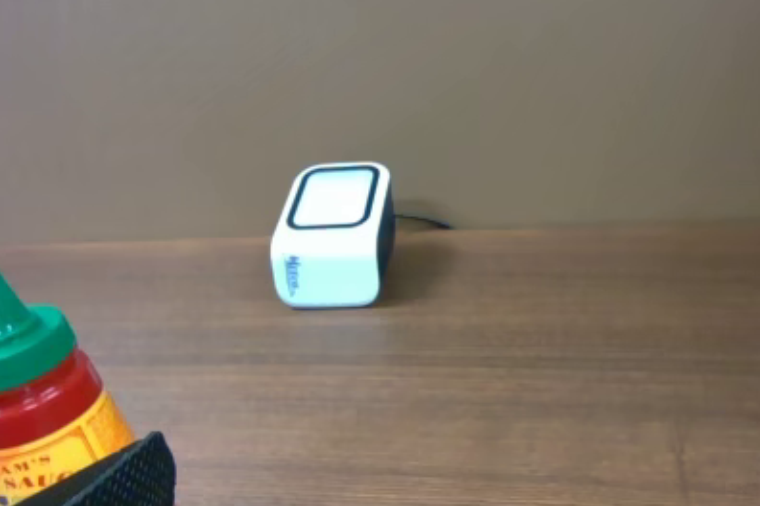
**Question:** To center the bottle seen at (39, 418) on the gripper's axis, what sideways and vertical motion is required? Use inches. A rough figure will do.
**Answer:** It's 6 inches left and 3 inches down in the gripper's frame.

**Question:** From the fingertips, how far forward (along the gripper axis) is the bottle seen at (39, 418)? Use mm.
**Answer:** Looks like 93 millimeters.

